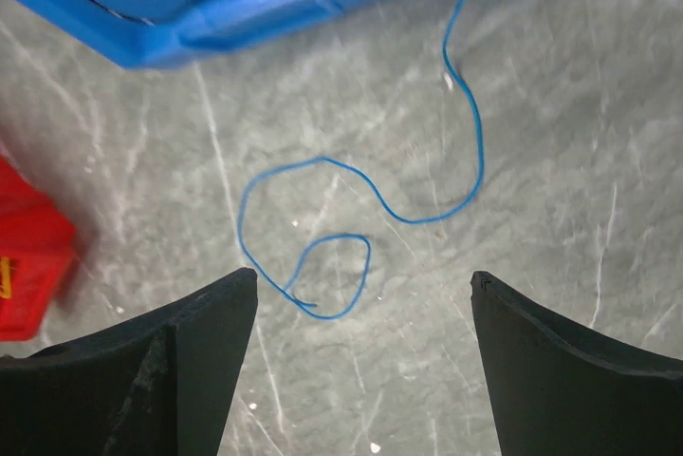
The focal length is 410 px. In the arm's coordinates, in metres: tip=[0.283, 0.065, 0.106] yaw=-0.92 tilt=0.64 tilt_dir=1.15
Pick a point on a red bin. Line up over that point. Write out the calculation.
Red bin: pixel (20, 232)
Where the gripper would land: (427, 207)
Error right in the image ≈ -0.288 m
Error up in the image ≈ -0.032 m
Image right, in the arm's axes = (cos(yaw), sin(yaw)) = (cos(-0.92), sin(-0.92)) = (0.606, -0.796)
Image up, in the arm's axes = (-sin(yaw), cos(yaw)) = (0.796, 0.606)
Move = error right * image right + error up * image up = -0.288 * (0.606, -0.796) + (-0.032) * (0.796, 0.606) = (-0.200, 0.210) m
Goal = tip + move = (0.283, 0.065) + (-0.200, 0.210) = (0.083, 0.275) m
Distance to move = sqrt((-0.200)^2 + 0.210^2) = 0.290 m
Lined up before the move (within 0.02 m)? 0.290 >= 0.02, so no
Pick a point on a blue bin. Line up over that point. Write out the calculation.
Blue bin: pixel (151, 33)
Where the gripper would land: (427, 207)
Error right in the image ≈ -0.124 m
Error up in the image ≈ 0.091 m
Image right, in the arm's axes = (cos(yaw), sin(yaw)) = (cos(-0.92), sin(-0.92)) = (0.606, -0.796)
Image up, in the arm's axes = (-sin(yaw), cos(yaw)) = (0.796, 0.606)
Move = error right * image right + error up * image up = -0.124 * (0.606, -0.796) + 0.091 * (0.796, 0.606) = (-0.003, 0.154) m
Goal = tip + move = (0.283, 0.065) + (-0.003, 0.154) = (0.280, 0.219) m
Distance to move = sqrt((-0.003)^2 + 0.154^2) = 0.154 m
Lined up before the move (within 0.02 m)? 0.154 >= 0.02, so no
